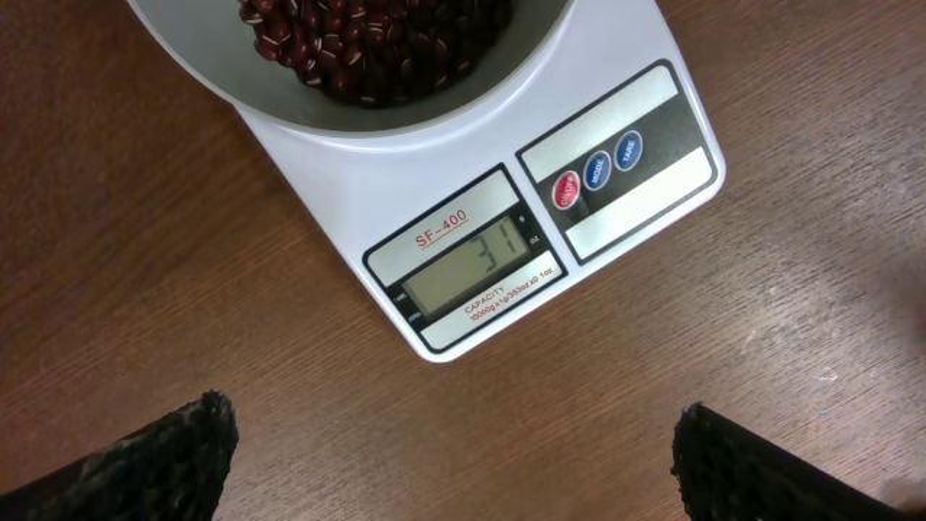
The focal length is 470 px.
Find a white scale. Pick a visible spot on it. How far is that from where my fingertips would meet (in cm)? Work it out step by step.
Where the fingertips would meet: at (458, 427), depth: about 9.5 cm
White scale: at (478, 209), depth: about 18.8 cm
Ahead = object depth - fingertip depth = 18.8 - 9.5 = 9.3 cm
Right of the fingertips: about 0.7 cm
Down from the fingertips: about -5.5 cm
Total distance = sqrt(ahead^2 + right^2 + down^2) = sqrt(9.3^2 + 0.7^2 + (-5.5)^2) = 10.8 cm
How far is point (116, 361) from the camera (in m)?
0.218
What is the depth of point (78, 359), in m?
0.217
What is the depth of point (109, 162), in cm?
20.0
